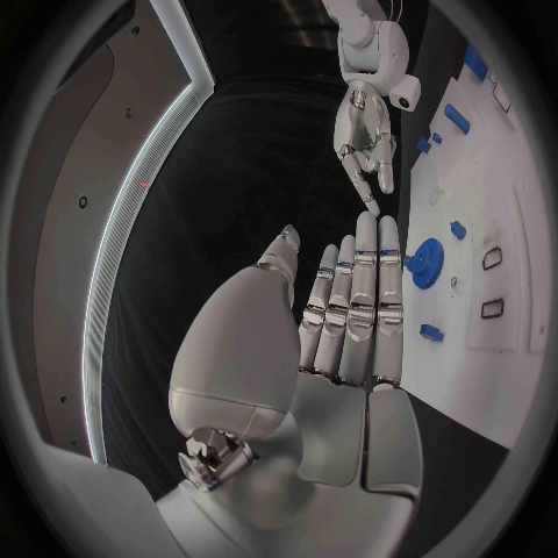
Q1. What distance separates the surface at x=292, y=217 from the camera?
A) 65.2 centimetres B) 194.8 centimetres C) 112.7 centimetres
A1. A

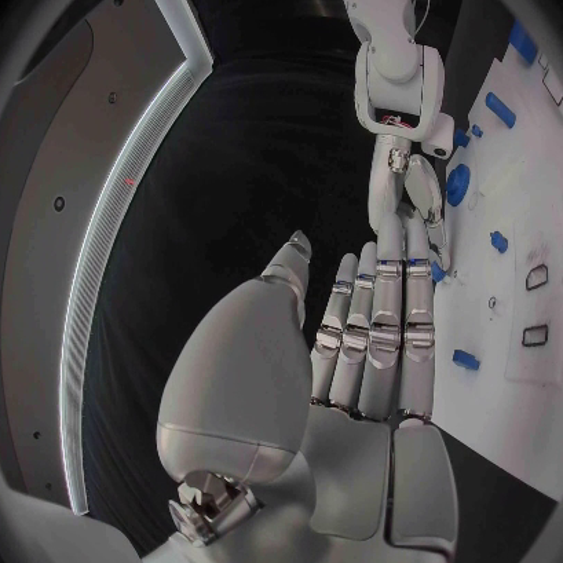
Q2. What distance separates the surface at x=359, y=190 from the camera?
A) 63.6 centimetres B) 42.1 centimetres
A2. A

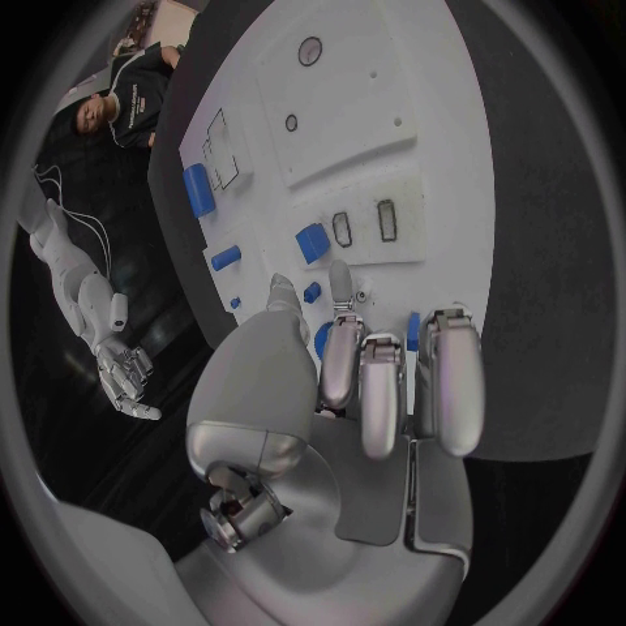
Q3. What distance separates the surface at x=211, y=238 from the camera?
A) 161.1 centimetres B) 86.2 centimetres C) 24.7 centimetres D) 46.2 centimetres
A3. C

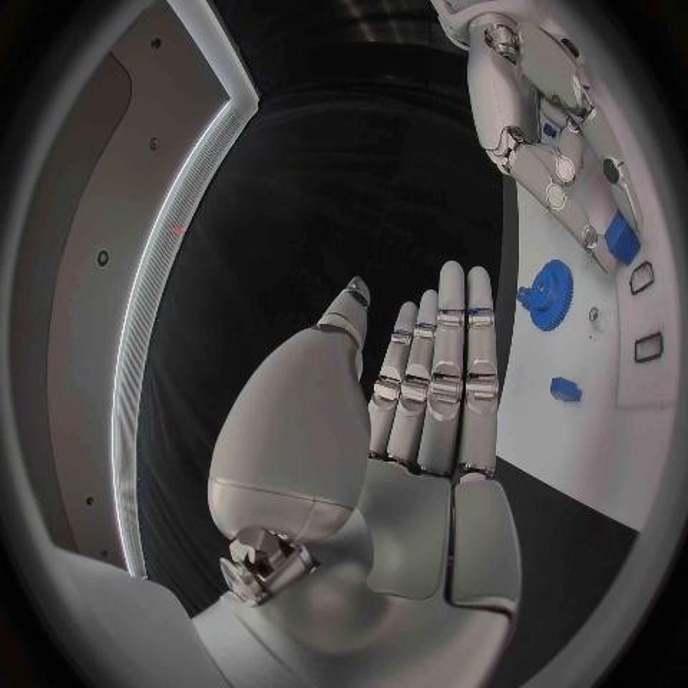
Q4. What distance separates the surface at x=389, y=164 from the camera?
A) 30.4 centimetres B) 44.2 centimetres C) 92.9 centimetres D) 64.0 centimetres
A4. D

